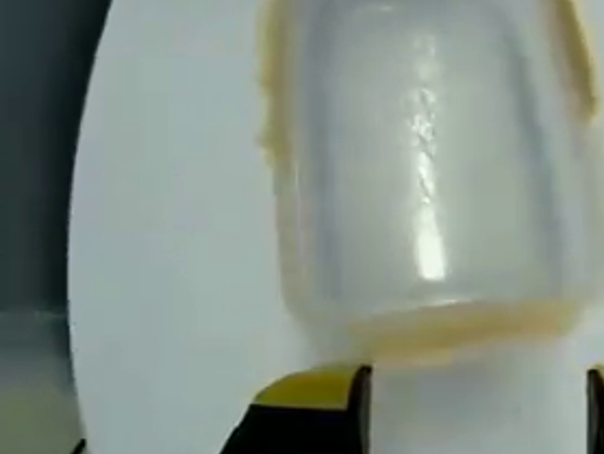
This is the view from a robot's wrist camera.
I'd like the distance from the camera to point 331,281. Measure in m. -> 0.208 m
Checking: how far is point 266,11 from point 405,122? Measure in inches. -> 4.2 in
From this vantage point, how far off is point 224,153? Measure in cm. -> 23.4 cm
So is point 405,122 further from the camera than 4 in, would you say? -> Yes
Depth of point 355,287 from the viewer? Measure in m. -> 0.205 m
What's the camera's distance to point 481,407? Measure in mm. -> 182 mm
